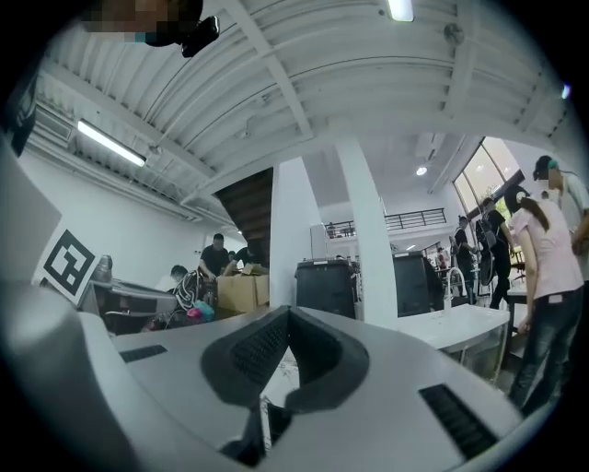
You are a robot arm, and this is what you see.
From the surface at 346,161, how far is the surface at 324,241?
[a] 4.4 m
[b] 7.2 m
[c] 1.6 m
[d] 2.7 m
[c] 1.6 m
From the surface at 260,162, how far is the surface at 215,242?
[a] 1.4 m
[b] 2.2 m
[a] 1.4 m
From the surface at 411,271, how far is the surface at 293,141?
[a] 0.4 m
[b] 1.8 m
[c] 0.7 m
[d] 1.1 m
[b] 1.8 m
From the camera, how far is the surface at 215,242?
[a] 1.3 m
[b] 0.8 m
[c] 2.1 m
[c] 2.1 m
